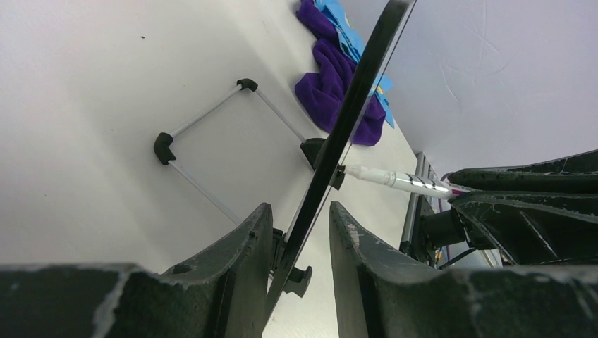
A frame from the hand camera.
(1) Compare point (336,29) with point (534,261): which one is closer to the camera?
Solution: point (534,261)
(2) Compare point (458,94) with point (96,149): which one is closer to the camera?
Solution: point (96,149)
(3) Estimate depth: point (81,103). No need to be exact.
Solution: Somewhere near 20 centimeters.
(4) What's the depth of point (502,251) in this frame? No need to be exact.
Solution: Maybe 19 centimeters.
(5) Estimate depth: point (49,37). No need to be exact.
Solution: 20 centimeters.
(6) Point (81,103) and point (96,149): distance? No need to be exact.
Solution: Estimated: 3 centimeters.
